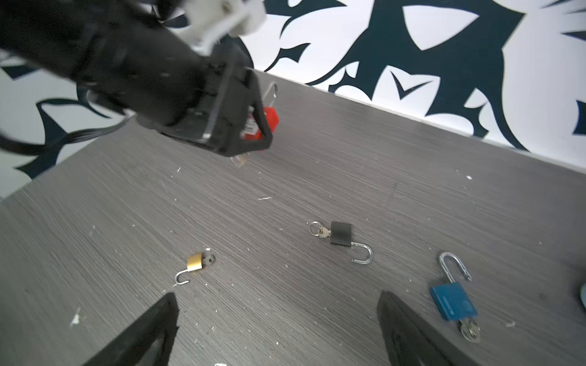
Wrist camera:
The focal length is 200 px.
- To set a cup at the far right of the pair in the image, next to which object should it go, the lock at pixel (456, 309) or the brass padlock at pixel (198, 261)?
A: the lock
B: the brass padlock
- A
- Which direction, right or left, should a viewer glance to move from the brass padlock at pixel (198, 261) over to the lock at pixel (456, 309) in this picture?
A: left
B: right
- B
